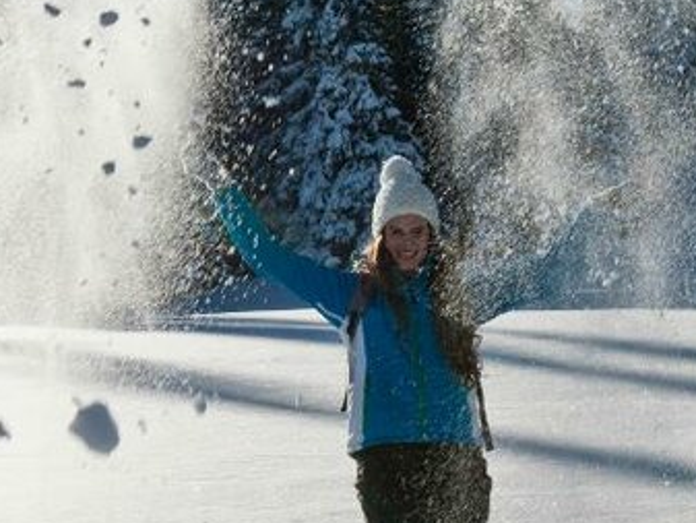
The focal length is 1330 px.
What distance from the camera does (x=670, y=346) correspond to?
578 inches

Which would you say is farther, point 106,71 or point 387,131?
point 387,131

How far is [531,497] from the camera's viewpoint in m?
7.42

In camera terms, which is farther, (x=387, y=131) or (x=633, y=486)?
(x=387, y=131)

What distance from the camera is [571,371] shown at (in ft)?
43.7

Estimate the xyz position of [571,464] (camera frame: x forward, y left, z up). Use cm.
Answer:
(843, -140, -127)

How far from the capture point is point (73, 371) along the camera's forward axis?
1565 centimetres

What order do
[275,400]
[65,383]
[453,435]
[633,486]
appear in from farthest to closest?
[65,383]
[275,400]
[633,486]
[453,435]

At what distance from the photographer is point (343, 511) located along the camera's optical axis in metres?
7.18

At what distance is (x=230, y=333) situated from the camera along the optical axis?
19812 mm

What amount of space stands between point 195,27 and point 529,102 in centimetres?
2089

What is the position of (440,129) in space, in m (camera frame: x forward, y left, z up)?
(43.60, -3.01, 4.32)

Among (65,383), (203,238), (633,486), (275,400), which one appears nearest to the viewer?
(633,486)

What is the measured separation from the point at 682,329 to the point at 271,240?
12.5 meters

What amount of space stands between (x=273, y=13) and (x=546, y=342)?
29381 mm

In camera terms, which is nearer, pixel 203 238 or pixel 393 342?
pixel 393 342

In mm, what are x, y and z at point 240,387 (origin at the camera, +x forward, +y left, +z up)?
(13174, 1077, -1257)

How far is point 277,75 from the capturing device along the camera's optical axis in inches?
1606

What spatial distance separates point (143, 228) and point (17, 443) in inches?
505

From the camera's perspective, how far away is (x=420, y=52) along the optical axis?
46923mm

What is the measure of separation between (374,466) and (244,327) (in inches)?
679

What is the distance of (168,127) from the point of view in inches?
681

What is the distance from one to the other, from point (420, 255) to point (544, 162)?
3549 centimetres
